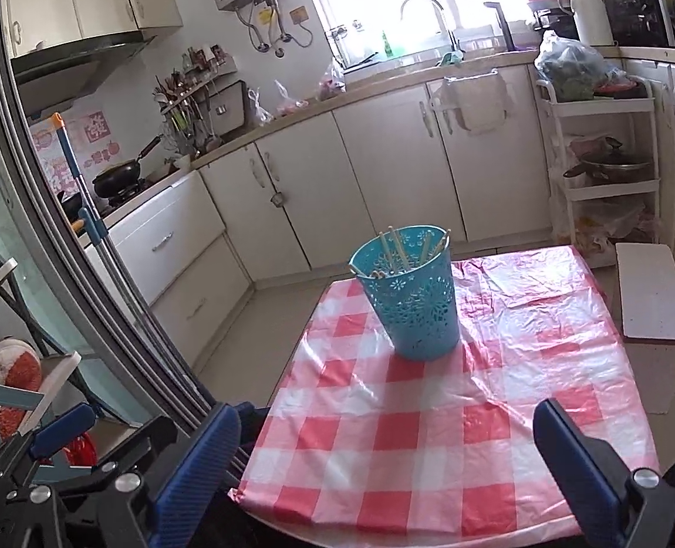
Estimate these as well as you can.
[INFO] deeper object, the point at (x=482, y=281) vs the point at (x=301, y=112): the point at (x=301, y=112)
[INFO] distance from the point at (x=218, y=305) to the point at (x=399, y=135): 1.08 meters
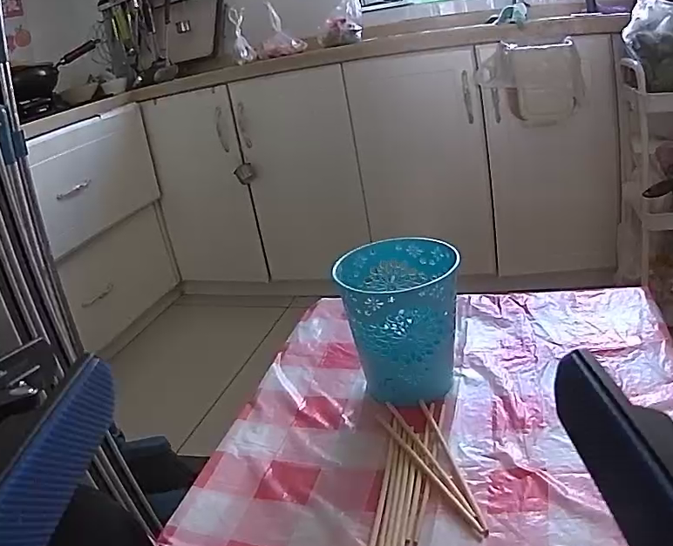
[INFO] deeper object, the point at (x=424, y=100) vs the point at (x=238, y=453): the point at (x=424, y=100)
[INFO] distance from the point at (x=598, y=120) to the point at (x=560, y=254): 0.40 meters
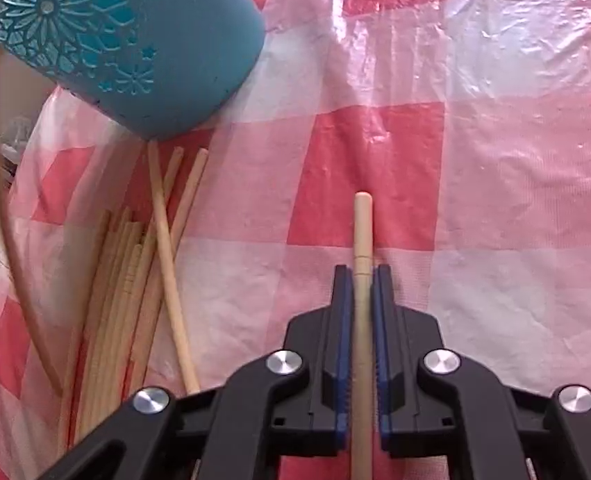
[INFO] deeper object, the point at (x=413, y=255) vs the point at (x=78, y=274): the point at (x=78, y=274)
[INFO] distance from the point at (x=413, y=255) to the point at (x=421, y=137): 0.04 meters
